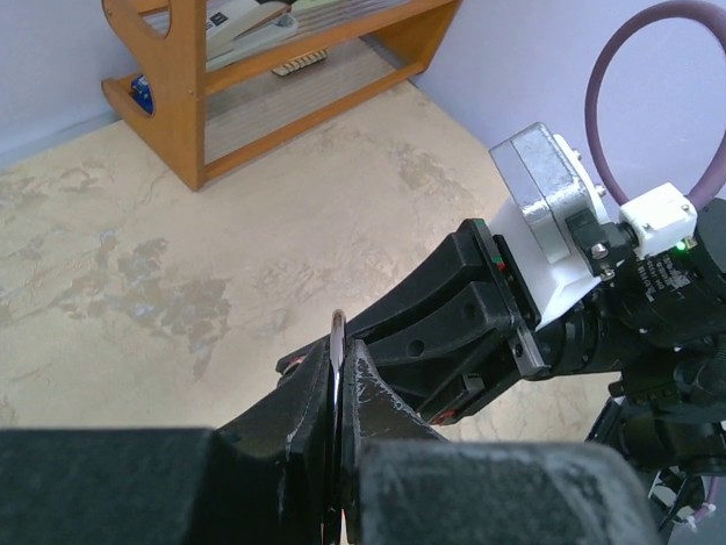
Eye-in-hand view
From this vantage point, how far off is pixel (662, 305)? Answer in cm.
20.4

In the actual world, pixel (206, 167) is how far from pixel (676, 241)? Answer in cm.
51.4

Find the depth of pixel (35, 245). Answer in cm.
48.3

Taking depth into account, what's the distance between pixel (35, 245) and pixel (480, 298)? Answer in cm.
49.8

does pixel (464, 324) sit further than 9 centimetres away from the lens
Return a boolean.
true

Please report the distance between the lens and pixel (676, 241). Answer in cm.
17.0

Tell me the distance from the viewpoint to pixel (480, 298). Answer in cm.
19.2

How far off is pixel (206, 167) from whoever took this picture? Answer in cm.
55.9

